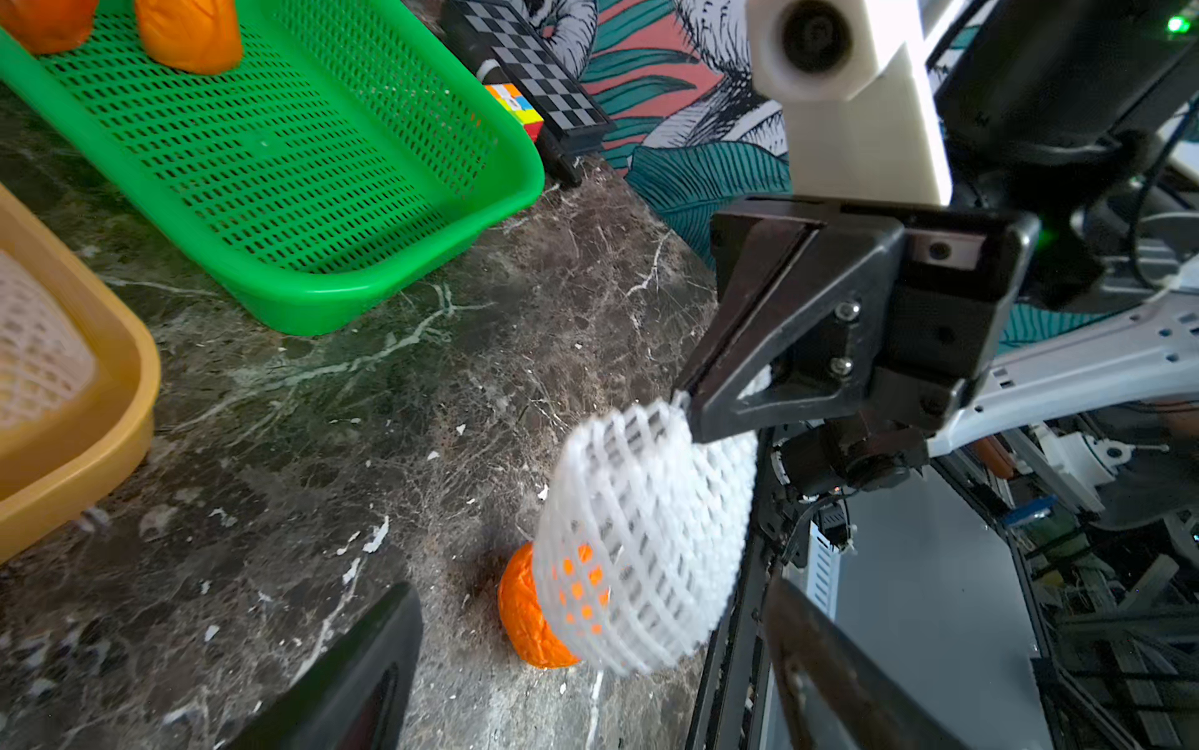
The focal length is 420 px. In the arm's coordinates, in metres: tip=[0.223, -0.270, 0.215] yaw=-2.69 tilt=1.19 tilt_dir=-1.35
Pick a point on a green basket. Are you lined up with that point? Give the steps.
Green basket: pixel (322, 170)
Going straight down, the gripper lands at: (409, 666)
Gap right in the picture ≈ -0.156 m
Gap up in the picture ≈ 0.319 m
Picture right, in the arm's axes = (cos(yaw), sin(yaw)) = (cos(-2.69), sin(-2.69)) = (-0.900, -0.436)
Picture up, in the arm's axes = (-sin(yaw), cos(yaw)) = (0.436, -0.900)
Move = gap right × picture right + gap up × picture up = -0.156 × (-0.900, -0.436) + 0.319 × (0.436, -0.900) = (0.279, -0.219) m
Goal = tip + move = (0.223, -0.270) + (0.279, -0.219) = (0.502, -0.489) m
Length of the move = √(0.279² + (-0.219)²) = 0.355 m
Lined up (within 0.02 m)? 0.355 ≥ 0.02, so no
